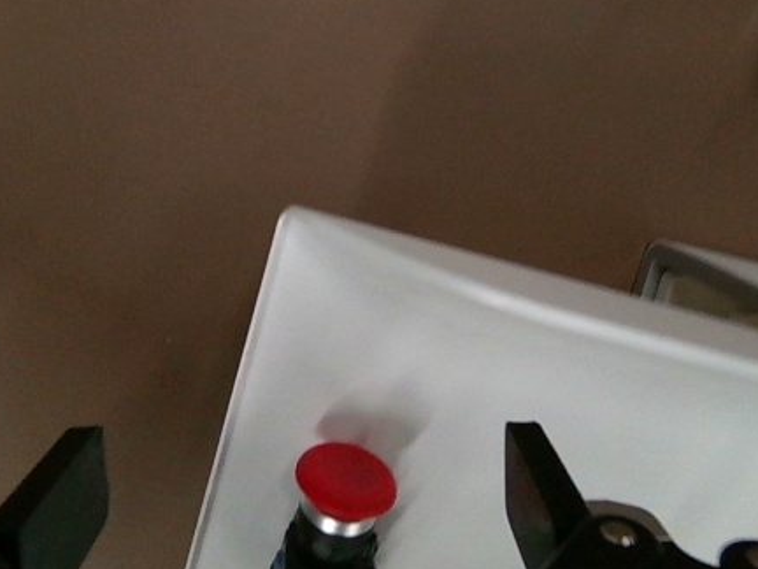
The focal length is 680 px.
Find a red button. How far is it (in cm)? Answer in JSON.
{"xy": [348, 483], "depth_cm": 26.9}
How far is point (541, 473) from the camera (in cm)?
12.3
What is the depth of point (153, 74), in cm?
38.0
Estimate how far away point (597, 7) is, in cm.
38.6
